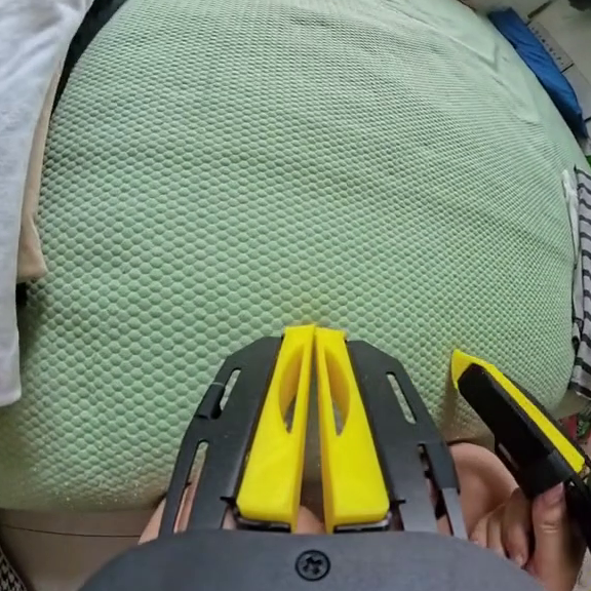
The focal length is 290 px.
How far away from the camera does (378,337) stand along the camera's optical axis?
24.3 centimetres

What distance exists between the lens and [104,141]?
21.2cm

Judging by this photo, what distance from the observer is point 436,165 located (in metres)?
0.322

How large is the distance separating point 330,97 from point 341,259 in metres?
0.205

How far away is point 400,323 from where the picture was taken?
0.252 meters

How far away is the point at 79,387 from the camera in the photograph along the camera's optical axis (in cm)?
18.0

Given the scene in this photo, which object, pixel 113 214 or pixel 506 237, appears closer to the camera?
pixel 113 214

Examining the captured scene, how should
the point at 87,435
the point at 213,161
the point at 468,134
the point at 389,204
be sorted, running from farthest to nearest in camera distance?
the point at 468,134
the point at 389,204
the point at 213,161
the point at 87,435

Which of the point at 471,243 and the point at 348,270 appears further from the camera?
the point at 471,243

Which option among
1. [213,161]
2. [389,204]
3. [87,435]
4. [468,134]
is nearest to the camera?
[87,435]

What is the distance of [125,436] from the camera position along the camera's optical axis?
0.595 feet

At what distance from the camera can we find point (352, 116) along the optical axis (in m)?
0.299

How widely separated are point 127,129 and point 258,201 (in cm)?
14.3

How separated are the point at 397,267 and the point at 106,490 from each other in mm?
333

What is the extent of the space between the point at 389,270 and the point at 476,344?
0.133m

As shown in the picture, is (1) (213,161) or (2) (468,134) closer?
(1) (213,161)

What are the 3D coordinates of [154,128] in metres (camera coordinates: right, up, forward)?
(-0.129, 0.155, 0.228)

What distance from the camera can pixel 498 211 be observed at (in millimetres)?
335

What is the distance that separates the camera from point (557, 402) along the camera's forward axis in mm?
344

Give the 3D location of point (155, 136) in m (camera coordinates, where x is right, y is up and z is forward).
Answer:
(-0.126, 0.146, 0.227)

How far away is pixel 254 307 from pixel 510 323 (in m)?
0.309

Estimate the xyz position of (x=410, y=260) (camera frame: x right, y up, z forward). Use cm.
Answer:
(11.4, 3.8, 27.5)
